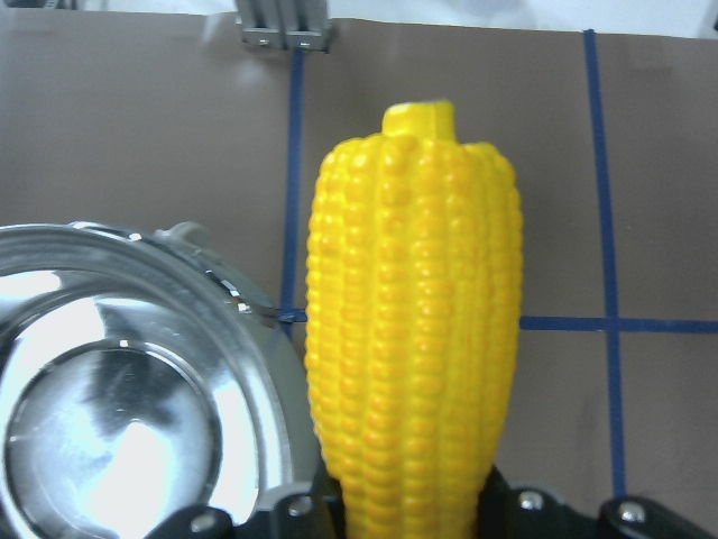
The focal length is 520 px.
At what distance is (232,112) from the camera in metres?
0.40

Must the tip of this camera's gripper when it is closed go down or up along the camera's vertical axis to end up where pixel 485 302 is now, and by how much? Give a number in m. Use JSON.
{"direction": "up", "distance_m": 0.051}

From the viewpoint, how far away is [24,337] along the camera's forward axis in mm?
295

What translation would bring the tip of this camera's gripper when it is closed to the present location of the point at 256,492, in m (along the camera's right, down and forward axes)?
(-0.067, 0.059, 0.115)

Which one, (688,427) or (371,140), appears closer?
(371,140)

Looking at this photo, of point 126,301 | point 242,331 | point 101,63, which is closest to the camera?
point 242,331

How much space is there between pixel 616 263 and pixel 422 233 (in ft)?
1.10

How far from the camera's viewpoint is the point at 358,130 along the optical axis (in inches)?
15.89

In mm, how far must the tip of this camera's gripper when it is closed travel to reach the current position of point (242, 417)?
148

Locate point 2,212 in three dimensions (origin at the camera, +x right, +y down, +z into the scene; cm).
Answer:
(-26.6, -4.4, 38.5)

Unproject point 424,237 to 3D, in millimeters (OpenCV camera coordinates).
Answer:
(14, -7, 111)

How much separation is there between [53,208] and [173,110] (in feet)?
0.38

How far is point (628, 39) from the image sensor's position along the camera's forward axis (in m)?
0.42

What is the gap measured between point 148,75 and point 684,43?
43.3 cm

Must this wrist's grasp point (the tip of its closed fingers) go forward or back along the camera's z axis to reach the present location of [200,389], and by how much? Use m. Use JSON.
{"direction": "forward", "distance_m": 0.146}

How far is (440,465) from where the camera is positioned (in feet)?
0.38

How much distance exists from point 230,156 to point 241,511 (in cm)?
24.9

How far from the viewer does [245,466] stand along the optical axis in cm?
28.6

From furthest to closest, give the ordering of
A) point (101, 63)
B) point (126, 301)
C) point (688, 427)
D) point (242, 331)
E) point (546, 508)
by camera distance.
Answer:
point (101, 63), point (688, 427), point (126, 301), point (242, 331), point (546, 508)

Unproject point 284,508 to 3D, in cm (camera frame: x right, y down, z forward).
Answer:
(-1.6, 5.1, 11.2)

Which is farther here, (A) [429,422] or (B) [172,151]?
(B) [172,151]

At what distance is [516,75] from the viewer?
416 mm

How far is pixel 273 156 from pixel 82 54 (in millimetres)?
172

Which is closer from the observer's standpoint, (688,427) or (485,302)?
(485,302)

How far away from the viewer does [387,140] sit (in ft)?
0.38

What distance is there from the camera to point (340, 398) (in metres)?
0.12

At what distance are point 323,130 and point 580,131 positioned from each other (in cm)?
20.2
